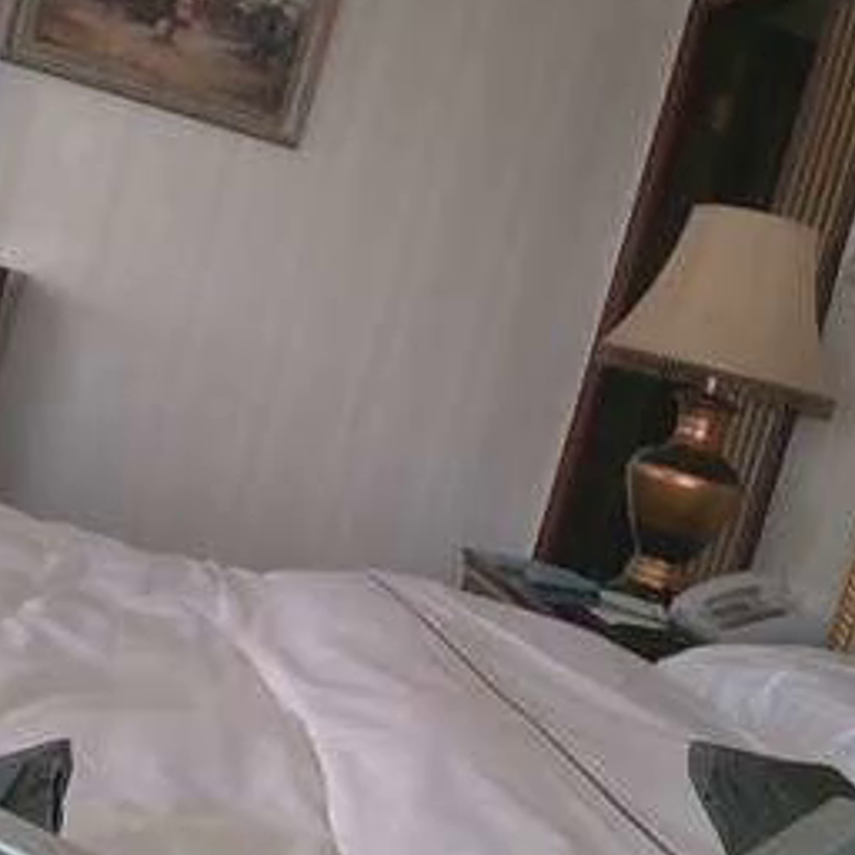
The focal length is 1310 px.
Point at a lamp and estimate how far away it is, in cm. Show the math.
Pixel: (726, 322)
Endpoints: (702, 205), (728, 518)
Size in the image = √((728 - 702)² + (518 - 205)²) = 314 px
Actual size ≈ 56.3 cm
Depth = focal length · actual size / size in the image = 1310 · 56.3 / 314 = 234.9 cm
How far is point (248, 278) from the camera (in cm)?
349.7
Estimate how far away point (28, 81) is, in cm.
335.2
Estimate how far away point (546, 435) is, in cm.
366.5
